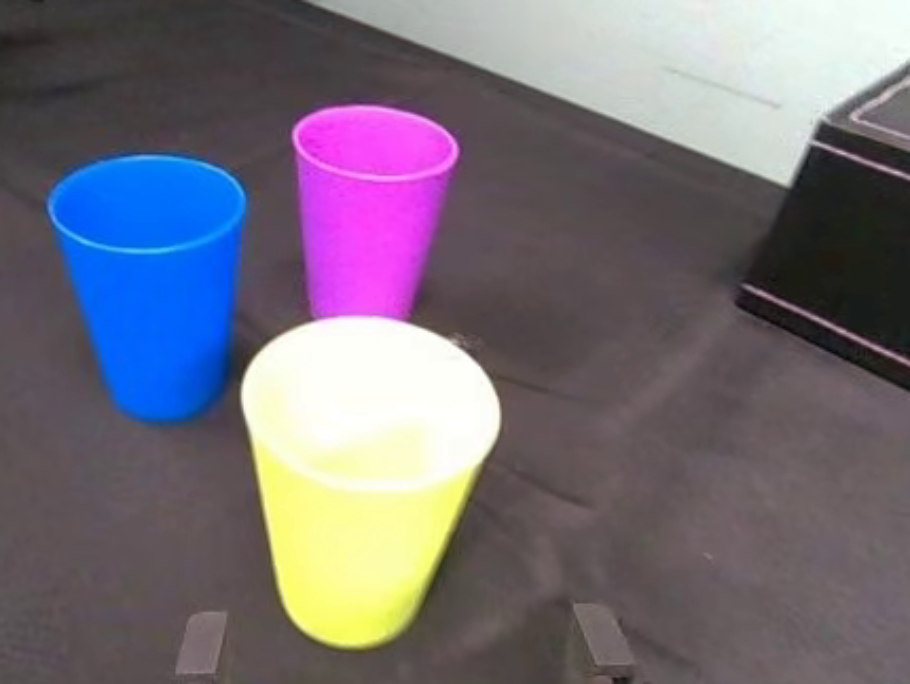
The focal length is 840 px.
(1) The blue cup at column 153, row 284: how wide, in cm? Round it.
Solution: 6 centimeters.
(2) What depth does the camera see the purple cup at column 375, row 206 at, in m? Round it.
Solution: 0.30 meters.
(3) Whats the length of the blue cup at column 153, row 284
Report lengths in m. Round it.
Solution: 0.09 meters.
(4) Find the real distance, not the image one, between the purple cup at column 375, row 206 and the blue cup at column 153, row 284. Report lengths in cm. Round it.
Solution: 9 centimeters.
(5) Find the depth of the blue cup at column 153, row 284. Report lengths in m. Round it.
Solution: 0.26 meters.
